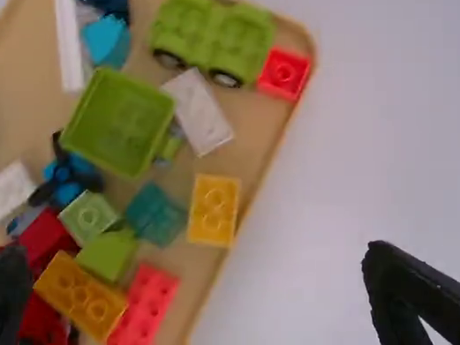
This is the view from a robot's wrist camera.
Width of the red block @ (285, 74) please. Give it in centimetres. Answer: It's about 3.3 centimetres across.
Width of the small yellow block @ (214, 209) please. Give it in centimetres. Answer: It's about 3.4 centimetres across.
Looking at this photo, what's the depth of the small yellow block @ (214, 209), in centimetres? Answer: I'd estimate 24.5 centimetres.
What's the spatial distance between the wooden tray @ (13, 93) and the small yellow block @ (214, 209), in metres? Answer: Somewhere around 0.203 metres.
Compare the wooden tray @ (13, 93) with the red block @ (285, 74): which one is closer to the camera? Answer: I'd say the red block.
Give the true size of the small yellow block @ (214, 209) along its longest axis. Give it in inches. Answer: I make the small yellow block @ (214, 209) about 1.9 inches.
